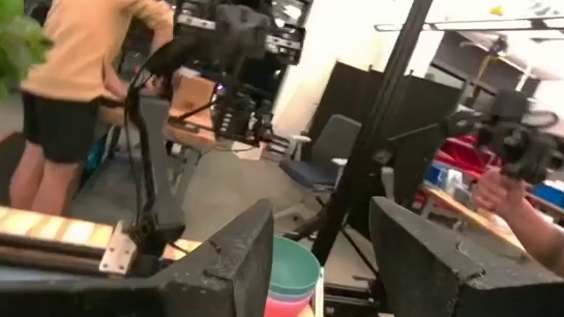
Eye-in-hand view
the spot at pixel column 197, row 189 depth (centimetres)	289.4
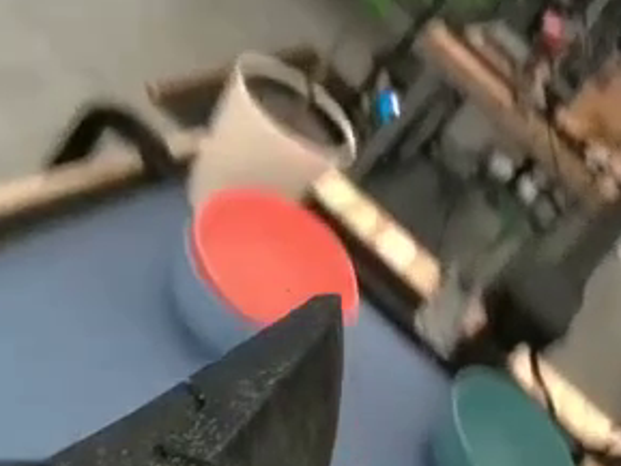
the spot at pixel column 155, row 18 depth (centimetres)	271.5
